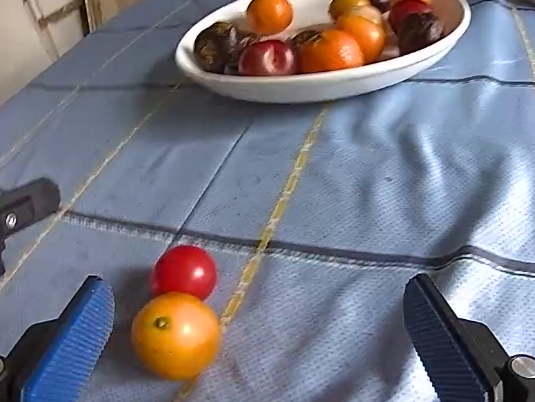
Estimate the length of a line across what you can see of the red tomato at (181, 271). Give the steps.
Real size: about 3.0 cm
Opposite edges: (152, 268), (217, 275)
Apparent size = sqrt((217 - 152)^2 + (275 - 268)^2) = 65 px
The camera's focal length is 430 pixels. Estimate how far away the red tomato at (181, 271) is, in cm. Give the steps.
Distance from the camera = focal length * real size / apparent size = 430 * 3.0 / 65 = 19.8 cm
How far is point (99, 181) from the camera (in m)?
0.299
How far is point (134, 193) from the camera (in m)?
0.277
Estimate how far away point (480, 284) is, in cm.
15.9
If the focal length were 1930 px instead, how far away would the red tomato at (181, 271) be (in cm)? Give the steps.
Distance from the camera = focal length * real size / apparent size = 1930 * 3.0 / 65 = 89.1 cm
